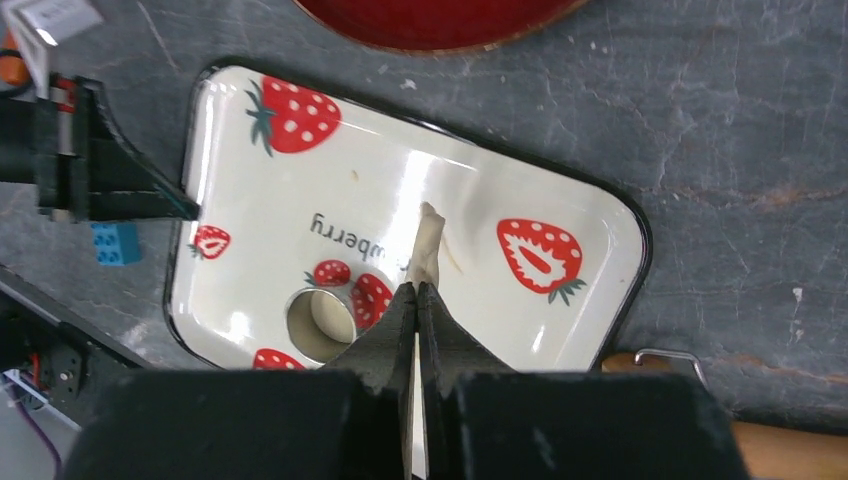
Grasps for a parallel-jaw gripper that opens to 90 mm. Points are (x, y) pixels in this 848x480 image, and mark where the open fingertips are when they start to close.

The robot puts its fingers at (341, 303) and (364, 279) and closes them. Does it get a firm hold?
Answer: Yes

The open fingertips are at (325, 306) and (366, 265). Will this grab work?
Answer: Yes

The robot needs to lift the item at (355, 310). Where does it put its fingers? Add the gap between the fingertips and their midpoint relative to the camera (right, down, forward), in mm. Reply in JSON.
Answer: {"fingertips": [[340, 312], [370, 276]], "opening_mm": 42, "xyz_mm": [-52, 41, 331]}

